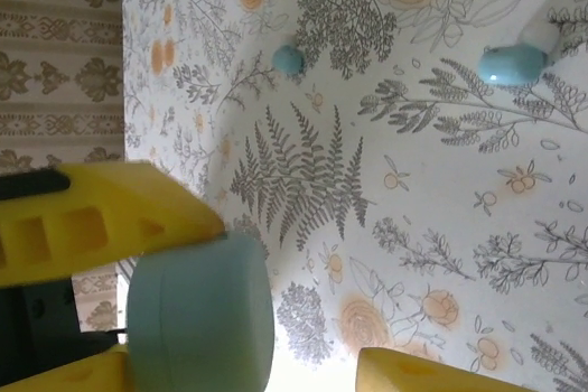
jaw tip to the pale blue charging case at (x=201, y=327) distance	0.6 inches
